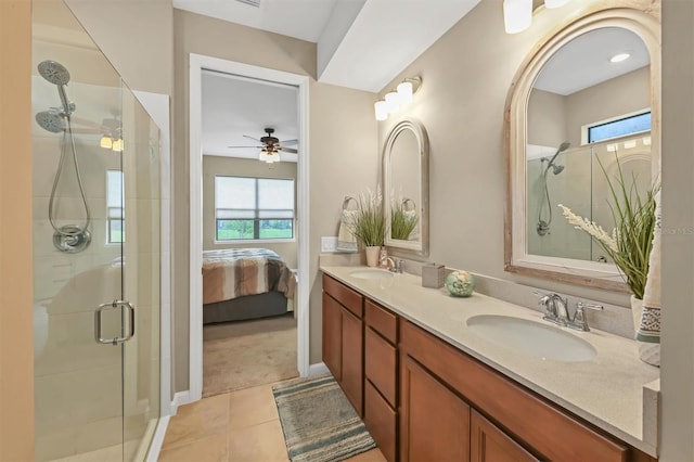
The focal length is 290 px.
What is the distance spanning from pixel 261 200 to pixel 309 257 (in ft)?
14.5

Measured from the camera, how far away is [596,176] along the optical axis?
43.7 inches

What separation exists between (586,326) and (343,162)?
1930mm

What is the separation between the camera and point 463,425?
3.08ft

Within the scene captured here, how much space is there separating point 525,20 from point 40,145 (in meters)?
1.97

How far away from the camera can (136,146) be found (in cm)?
162

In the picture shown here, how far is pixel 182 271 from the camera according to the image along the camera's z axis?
1995 millimetres

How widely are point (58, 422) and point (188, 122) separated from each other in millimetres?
1735

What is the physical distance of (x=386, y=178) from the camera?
2.46 m

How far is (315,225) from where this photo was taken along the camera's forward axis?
2.38 m

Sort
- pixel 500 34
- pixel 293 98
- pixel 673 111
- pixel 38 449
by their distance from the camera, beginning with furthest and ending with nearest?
1. pixel 293 98
2. pixel 500 34
3. pixel 38 449
4. pixel 673 111

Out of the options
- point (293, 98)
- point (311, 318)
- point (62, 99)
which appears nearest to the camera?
point (62, 99)

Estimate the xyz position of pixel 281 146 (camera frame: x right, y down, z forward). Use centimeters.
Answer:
(-107, -137, 470)

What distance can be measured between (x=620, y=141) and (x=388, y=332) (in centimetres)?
119

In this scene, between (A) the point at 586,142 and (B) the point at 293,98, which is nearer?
(A) the point at 586,142

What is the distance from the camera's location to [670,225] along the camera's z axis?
504mm

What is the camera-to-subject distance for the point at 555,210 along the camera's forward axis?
1.25m

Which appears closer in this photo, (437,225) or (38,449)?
(38,449)

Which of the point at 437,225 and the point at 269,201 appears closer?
the point at 437,225

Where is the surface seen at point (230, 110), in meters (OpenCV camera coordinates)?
(-1.45, -1.50, 3.58)

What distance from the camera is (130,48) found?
1.80 meters

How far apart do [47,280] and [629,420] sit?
5.94ft

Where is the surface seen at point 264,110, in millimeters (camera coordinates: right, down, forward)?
(-1027, -1497, 3572)
